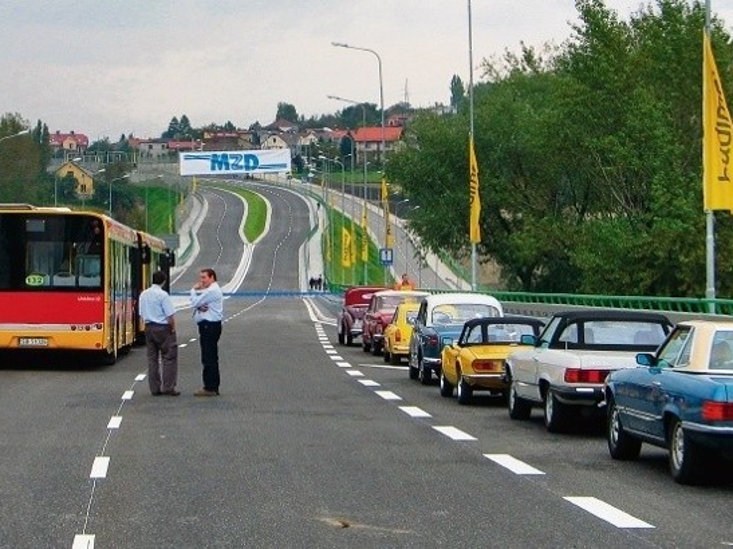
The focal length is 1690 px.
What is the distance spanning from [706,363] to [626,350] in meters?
4.71

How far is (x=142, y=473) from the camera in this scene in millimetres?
13929

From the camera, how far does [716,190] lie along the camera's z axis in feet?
98.0

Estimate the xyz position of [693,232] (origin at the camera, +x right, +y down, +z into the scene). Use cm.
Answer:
(1183, -153, 6108)

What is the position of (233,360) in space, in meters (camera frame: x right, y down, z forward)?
(-2.75, 1.79, 34.98)

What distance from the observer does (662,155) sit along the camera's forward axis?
2558 inches

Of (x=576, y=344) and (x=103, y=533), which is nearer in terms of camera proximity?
(x=103, y=533)

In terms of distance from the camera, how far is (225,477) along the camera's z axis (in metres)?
13.7

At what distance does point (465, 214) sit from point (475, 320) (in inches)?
2164

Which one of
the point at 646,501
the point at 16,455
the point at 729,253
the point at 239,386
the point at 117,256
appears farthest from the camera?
the point at 729,253

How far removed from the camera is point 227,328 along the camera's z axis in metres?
57.3

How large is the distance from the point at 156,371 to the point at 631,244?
1582 inches

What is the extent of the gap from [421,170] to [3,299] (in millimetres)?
50304

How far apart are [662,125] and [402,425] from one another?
48.2 metres

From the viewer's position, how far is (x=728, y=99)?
65318 mm

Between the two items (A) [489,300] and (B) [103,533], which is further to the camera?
(A) [489,300]

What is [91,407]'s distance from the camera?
2144 cm

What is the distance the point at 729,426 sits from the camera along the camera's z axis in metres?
12.8

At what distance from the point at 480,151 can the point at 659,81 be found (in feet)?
37.8

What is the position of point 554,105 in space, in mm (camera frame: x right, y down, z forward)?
(8298, -7499, 74642)

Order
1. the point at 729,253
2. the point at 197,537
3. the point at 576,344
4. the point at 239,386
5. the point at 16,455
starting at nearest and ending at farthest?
the point at 197,537 < the point at 16,455 < the point at 576,344 < the point at 239,386 < the point at 729,253

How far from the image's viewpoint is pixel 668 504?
40.6ft

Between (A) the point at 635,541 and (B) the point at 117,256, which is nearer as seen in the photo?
(A) the point at 635,541
